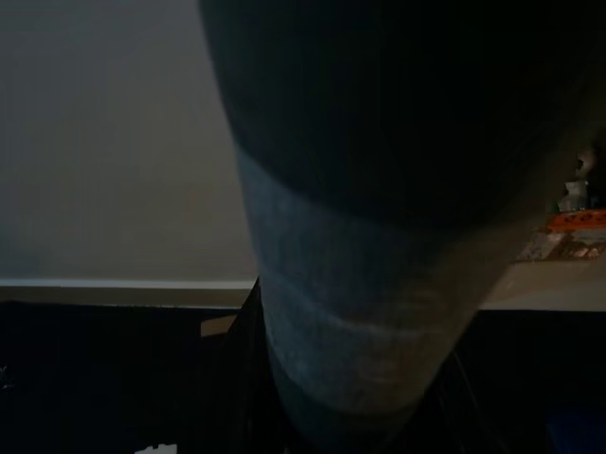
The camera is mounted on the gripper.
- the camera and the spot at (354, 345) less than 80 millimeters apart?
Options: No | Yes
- Yes
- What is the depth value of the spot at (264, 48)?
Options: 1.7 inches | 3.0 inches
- 1.7 inches
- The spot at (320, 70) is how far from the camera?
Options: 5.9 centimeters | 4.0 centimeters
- 4.0 centimeters
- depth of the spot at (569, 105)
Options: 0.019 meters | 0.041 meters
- 0.041 meters
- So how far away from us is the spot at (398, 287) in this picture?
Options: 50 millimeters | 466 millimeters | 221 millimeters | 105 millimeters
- 50 millimeters
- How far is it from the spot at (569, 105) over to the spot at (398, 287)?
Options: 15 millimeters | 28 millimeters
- 28 millimeters
